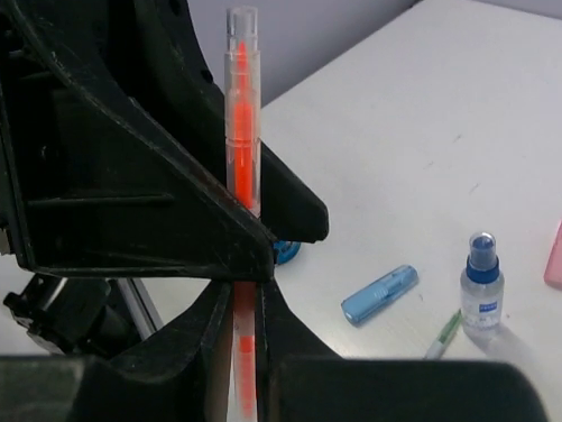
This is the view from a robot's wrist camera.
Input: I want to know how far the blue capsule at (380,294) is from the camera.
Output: 441 mm
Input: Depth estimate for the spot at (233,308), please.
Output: 121 mm
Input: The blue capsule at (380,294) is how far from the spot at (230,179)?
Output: 343 mm
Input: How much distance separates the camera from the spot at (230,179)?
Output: 131 mm
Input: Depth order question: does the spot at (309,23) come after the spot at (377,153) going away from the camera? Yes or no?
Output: yes
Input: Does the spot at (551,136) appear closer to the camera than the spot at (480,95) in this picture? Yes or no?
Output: yes
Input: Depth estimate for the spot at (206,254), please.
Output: 128 mm
